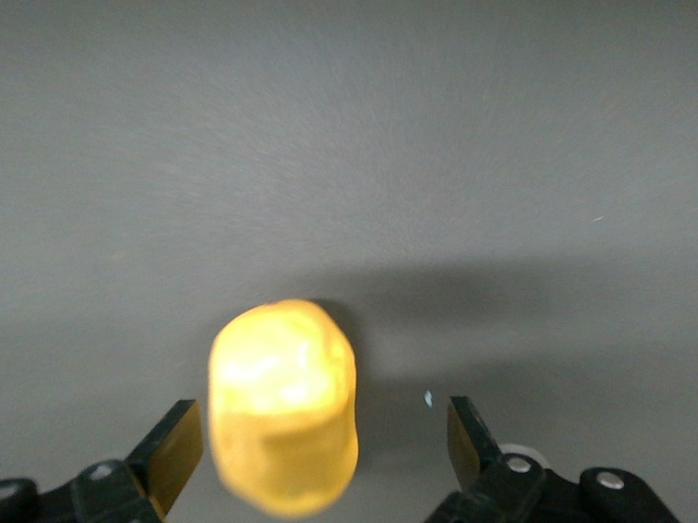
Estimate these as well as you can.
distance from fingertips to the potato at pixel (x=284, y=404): 2.0 cm.
